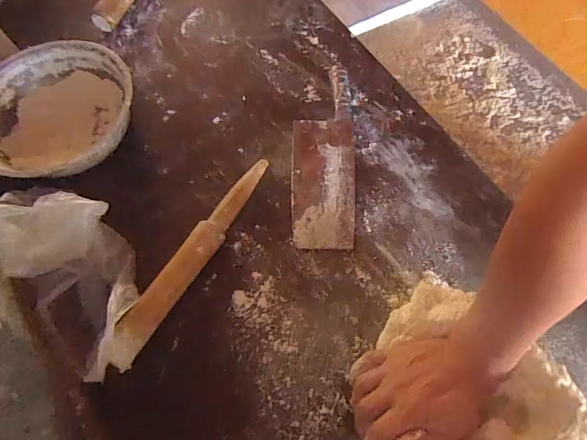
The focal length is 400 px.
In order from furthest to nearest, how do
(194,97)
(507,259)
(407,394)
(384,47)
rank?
1. (384,47)
2. (194,97)
3. (407,394)
4. (507,259)

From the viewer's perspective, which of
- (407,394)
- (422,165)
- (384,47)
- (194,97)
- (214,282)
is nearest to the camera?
(407,394)

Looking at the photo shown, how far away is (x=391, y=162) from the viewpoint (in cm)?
58.9

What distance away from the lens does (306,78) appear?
66.2 centimetres

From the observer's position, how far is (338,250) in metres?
0.533

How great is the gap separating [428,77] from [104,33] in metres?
0.652

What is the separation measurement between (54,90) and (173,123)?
189mm

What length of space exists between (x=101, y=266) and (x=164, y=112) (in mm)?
256

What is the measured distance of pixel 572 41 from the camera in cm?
91.3

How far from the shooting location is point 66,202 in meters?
0.489

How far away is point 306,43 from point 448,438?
0.617 meters

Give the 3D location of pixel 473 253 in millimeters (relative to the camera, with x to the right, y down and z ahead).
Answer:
(239, 45, 523)

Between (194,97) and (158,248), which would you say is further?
(194,97)

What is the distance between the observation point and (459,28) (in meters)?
0.953

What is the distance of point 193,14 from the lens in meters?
0.729

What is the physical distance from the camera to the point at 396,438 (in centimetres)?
37.3

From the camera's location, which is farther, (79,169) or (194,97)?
(194,97)

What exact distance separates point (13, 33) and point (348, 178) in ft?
2.133

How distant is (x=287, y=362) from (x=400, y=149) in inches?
13.48

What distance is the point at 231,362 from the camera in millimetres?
486

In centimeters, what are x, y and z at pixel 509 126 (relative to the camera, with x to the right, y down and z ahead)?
(45.4, -19.5, 81.3)

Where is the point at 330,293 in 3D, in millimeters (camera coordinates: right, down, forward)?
(47, 92, 511)

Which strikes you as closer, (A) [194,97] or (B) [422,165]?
(B) [422,165]
